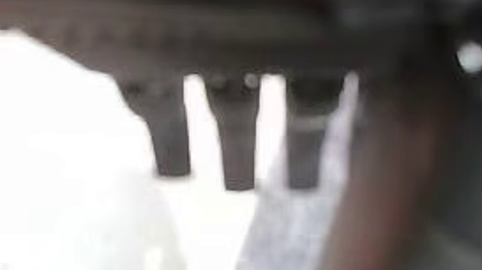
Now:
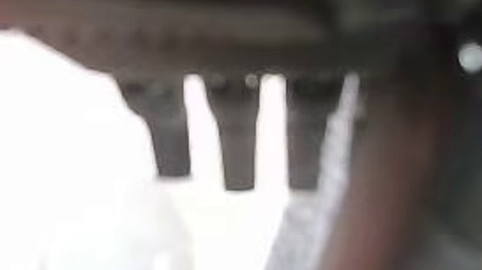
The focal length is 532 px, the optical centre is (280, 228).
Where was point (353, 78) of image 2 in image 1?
on the gripper
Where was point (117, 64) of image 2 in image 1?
on the gripper
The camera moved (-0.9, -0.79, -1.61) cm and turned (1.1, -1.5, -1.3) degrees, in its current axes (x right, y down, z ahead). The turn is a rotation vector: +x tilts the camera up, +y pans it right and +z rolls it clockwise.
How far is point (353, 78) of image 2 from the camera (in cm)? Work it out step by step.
In image 1: it moves with the camera, so can't triangulate
Depth by eye ~ 8.8 cm
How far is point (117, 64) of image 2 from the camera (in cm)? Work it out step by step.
In image 1: it moves with the camera, so can't triangulate
Depth by eye ~ 7.9 cm
